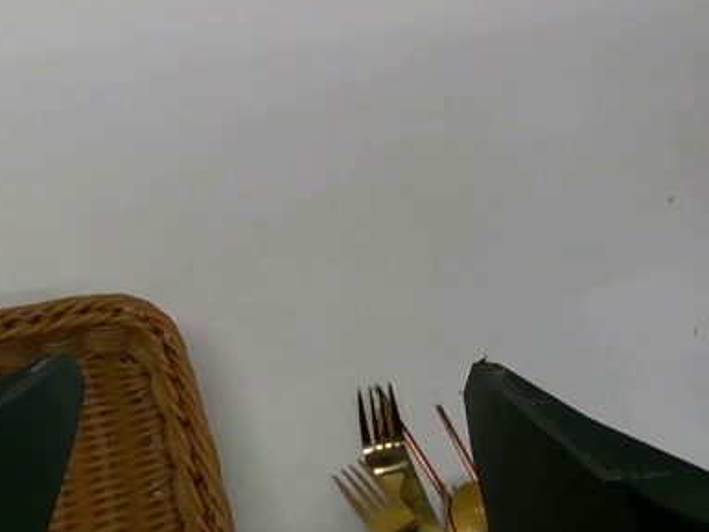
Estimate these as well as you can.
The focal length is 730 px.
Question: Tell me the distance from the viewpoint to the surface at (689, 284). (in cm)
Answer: Looks like 50.4 cm.

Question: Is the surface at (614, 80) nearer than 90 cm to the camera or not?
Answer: Yes.

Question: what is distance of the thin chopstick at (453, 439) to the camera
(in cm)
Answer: Maybe 41.7 cm.

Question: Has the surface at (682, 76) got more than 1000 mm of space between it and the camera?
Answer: No.

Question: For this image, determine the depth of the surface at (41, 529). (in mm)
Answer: Approximately 126 mm.

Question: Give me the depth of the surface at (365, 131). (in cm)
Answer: Around 50.3 cm.

